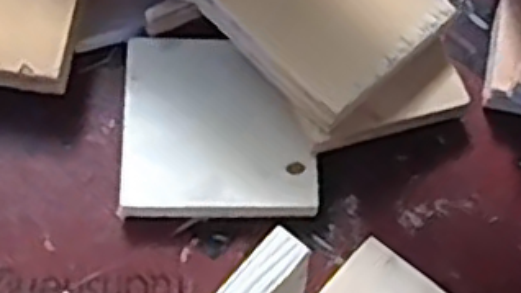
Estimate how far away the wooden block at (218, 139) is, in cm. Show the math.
Opposite edges: (120, 154), (315, 155)
True size ≈ 9.3 cm
Apparent size = √((315 − 120)² + (155 − 154)²) = 195 px
Focal length ≈ 930 px
Depth = focal length × true size / apparent size = 930 × 9.3 / 195 = 44.4 cm
